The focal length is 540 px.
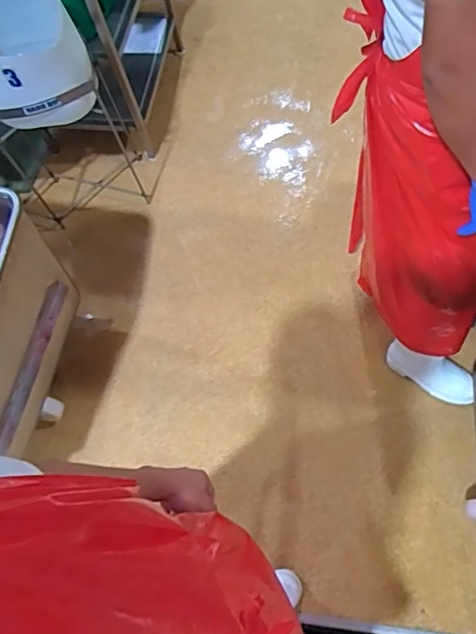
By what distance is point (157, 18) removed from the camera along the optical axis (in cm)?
196.2

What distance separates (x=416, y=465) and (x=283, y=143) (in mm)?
1173

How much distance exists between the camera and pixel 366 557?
1.381 m

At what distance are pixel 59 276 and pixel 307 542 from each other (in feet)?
2.890

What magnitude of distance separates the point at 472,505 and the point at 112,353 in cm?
103.5

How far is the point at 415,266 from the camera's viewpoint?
4.015 ft

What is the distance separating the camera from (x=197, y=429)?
154.9cm

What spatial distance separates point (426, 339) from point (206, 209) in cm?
82.7

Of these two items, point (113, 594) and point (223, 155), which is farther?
point (223, 155)

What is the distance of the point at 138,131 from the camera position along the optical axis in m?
1.832

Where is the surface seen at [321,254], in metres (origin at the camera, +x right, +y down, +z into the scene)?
(0.269, -0.205, 1.717)

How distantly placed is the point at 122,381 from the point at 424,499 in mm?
873

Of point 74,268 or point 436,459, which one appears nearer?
point 436,459

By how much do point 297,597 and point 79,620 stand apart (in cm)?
117.8

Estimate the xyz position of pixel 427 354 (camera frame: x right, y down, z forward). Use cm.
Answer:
(50.0, 9.6, 142.9)

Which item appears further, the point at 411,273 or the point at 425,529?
the point at 425,529

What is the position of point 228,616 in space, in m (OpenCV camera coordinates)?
(-0.006, 0.246, 0.488)

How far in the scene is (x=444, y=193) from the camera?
3.259ft

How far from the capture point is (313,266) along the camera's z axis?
1.702 m

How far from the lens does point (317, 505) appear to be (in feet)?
4.705

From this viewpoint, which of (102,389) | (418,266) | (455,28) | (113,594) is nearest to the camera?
(113,594)

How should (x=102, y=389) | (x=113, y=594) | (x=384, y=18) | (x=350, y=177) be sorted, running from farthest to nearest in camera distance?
(x=350, y=177) → (x=102, y=389) → (x=384, y=18) → (x=113, y=594)

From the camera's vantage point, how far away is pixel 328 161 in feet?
6.100
